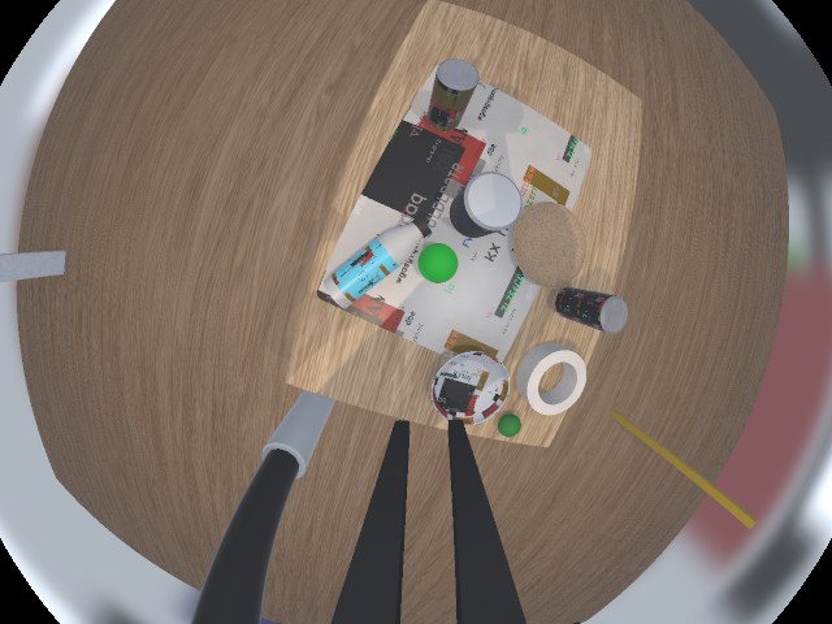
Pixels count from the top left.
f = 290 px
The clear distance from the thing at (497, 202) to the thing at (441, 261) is 0.030 meters.
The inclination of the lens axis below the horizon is 80°.
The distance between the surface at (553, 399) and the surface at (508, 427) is 0.092 meters.
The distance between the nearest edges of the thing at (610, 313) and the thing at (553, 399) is 0.047 meters.
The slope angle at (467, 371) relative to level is 0°.
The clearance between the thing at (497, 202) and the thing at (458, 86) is 0.105 meters.
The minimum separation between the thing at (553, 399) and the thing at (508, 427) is 0.030 meters.
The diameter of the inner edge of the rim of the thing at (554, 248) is 0.136 meters.
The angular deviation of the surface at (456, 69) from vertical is 90°.
